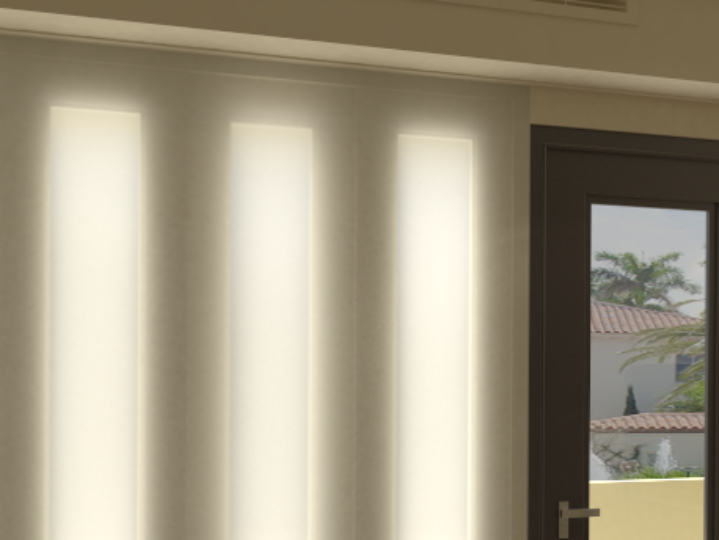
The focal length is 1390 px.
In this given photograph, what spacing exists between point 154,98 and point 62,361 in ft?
2.84

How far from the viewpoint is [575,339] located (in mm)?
4892

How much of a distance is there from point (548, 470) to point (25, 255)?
73.9 inches

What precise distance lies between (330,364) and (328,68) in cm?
97

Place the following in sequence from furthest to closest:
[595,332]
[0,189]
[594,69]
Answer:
[595,332]
[594,69]
[0,189]

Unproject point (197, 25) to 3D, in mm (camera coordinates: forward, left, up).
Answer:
(4260, 469, 711)

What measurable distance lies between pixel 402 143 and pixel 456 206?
0.90ft

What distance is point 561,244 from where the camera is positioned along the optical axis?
490 cm

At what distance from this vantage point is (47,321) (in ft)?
14.3

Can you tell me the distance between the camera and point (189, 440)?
14.6 ft

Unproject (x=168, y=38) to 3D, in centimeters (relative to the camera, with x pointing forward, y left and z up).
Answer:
(439, 57, 69)

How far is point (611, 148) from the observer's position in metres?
4.96

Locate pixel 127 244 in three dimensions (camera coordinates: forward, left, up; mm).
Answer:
(4435, 708, 75)

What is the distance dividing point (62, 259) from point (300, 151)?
2.72 ft

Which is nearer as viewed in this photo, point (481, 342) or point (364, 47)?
point (364, 47)

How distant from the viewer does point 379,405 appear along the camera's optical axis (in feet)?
15.2

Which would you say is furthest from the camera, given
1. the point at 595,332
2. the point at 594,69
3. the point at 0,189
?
the point at 595,332

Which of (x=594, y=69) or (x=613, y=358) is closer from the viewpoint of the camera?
(x=594, y=69)

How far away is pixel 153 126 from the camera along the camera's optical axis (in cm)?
449

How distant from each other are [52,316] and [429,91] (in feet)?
4.71

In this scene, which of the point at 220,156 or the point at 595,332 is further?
the point at 595,332

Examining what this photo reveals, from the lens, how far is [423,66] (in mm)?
4655

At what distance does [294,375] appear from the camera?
4.55 m
